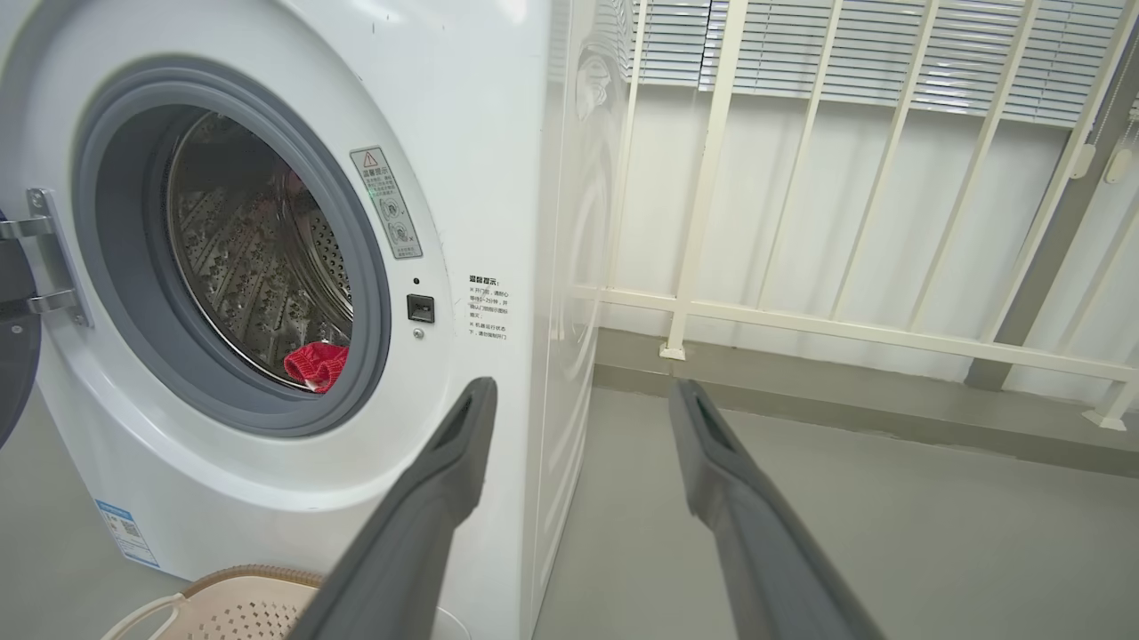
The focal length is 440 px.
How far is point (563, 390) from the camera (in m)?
0.465
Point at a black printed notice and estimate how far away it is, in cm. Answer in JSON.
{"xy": [488, 299], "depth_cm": 31.1}
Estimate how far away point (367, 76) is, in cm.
27.5
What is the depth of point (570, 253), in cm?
39.9
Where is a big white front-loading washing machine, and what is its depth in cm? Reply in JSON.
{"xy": [306, 170], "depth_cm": 32.0}
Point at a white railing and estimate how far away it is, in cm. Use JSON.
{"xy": [682, 305], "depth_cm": 112.4}
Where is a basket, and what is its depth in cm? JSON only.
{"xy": [243, 605], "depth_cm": 46.2}
